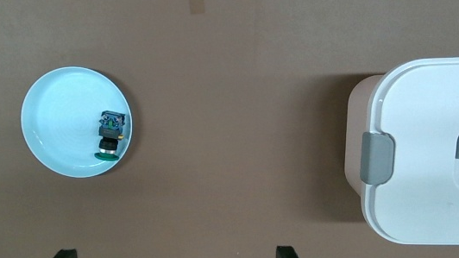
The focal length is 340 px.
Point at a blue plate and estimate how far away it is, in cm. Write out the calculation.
Location: (64, 103)
Edges: (39, 159), (114, 84)
Apparent size = sqrt((114 - 39)^2 + (159 - 84)^2) = 106 px
Real size ≈ 18.3 cm
Depth = focal length * real size / apparent size = 340 * 18.3 / 106 = 58.7 cm
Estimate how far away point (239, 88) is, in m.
0.549
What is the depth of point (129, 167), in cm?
57.9
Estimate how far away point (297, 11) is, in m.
0.524
